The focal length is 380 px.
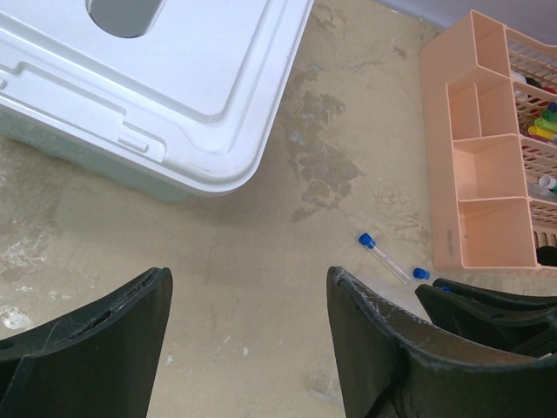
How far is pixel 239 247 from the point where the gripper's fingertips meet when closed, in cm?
22.7

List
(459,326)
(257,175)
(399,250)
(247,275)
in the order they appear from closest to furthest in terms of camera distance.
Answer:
1. (459,326)
2. (247,275)
3. (257,175)
4. (399,250)

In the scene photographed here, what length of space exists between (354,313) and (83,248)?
280mm

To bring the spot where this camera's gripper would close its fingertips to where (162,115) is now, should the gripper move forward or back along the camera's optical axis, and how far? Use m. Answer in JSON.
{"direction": "forward", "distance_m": 0.062}

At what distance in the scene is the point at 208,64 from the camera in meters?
0.226

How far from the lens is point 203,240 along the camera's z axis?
1.176ft

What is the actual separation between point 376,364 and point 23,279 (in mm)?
304

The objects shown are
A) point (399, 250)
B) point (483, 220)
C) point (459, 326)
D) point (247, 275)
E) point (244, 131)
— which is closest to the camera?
point (244, 131)

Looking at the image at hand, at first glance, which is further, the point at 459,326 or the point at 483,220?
the point at 483,220

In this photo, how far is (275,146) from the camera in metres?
0.416

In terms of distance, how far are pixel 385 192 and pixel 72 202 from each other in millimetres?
347

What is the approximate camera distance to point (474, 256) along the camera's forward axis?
496 millimetres

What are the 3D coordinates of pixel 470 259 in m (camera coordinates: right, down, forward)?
(0.254, 0.066, 0.501)

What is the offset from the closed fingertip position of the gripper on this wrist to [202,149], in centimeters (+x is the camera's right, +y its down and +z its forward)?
(-3.2, -6.1, 6.8)

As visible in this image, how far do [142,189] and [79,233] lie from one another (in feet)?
0.211

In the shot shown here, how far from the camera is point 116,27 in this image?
20.7cm

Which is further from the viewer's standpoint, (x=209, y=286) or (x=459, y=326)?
(x=209, y=286)

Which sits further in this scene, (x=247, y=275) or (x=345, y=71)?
(x=345, y=71)

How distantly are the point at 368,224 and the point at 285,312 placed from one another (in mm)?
149

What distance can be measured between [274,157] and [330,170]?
0.072 metres

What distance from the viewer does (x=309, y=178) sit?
426mm

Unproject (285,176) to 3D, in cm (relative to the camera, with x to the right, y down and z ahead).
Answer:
(0.8, -3.6, 41.3)

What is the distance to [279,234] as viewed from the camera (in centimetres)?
39.4

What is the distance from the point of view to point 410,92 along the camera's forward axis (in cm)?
53.0

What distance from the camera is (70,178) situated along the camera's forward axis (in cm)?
31.9

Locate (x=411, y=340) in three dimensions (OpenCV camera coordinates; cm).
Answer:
(2.7, 2.7, 7.8)

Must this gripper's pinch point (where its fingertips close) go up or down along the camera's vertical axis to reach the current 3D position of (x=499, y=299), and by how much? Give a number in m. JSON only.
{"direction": "down", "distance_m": 0.038}
